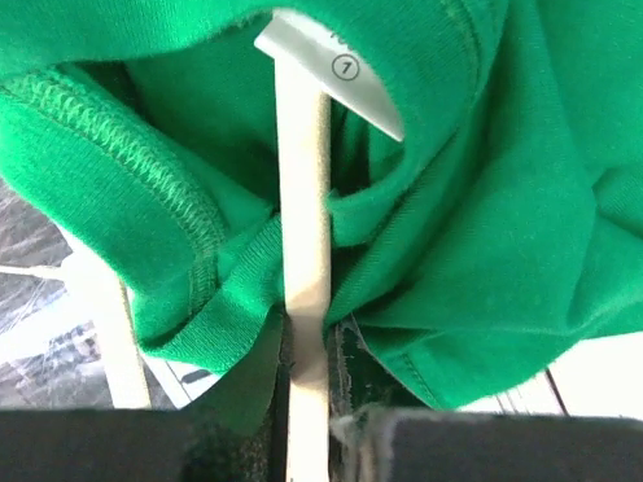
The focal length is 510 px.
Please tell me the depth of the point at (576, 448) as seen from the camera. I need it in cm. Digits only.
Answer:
3.3
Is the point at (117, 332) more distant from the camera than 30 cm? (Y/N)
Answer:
N
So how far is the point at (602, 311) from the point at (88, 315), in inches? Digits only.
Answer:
6.7
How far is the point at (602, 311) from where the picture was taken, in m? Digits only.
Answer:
0.135
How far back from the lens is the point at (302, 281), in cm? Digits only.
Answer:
12.7
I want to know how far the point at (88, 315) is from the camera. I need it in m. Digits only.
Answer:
0.185
